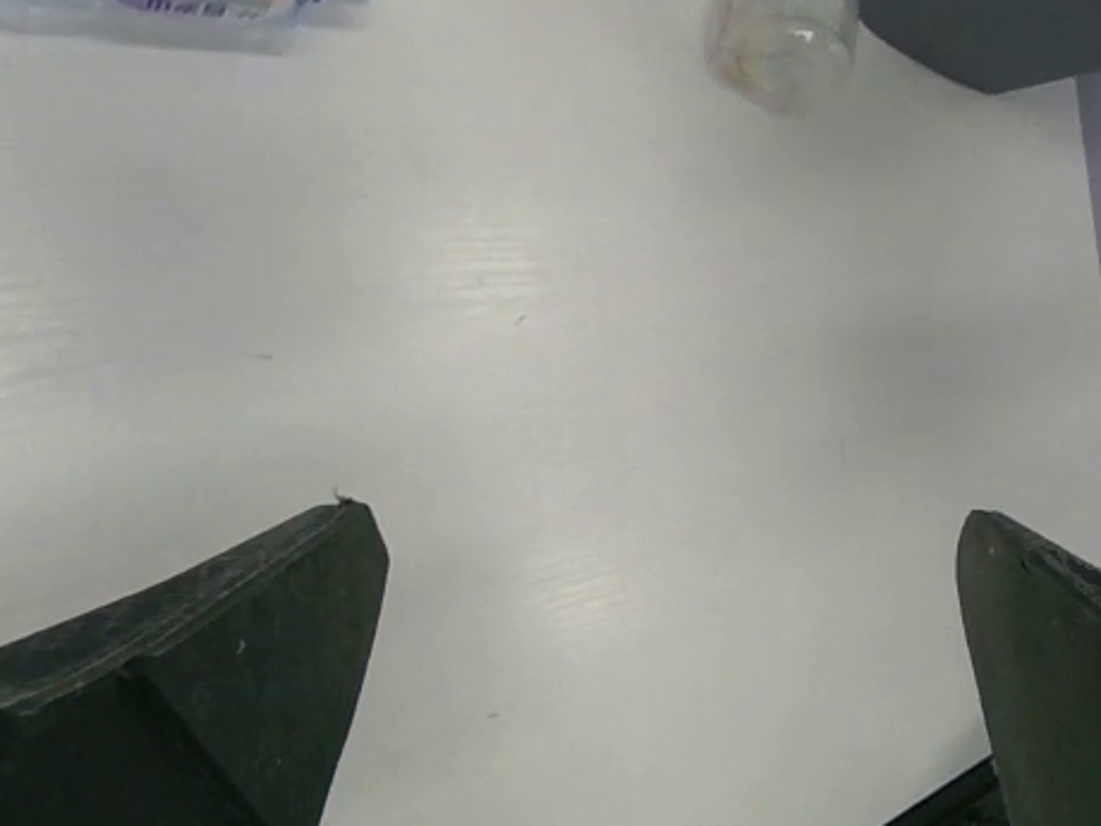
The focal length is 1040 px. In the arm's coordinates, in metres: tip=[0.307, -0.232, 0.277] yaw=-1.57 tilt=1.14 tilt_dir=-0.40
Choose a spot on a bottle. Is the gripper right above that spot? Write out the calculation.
Bottle: pixel (793, 13)
Where the gripper would land: (187, 516)
Offset right in the image ≈ 0.230 m
Offset up in the image ≈ 0.233 m
Image right, in the arm's axes = (cos(yaw), sin(yaw)) = (cos(-1.57), sin(-1.57)) = (0.001, -1.000)
Image up, in the arm's axes = (-sin(yaw), cos(yaw)) = (1.000, 0.001)
Move = offset right × image right + offset up × image up = 0.230 × (0.001, -1.000) + 0.233 × (1.000, 0.001) = (0.233, -0.230) m
New position = tip + move = (0.307, -0.232) + (0.233, -0.230) = (0.540, -0.462) m
Length of the move = √(0.233² + (-0.230)²) = 0.327 m
Lined up (within 0.02 m)? 0.327 ≥ 0.02, so no
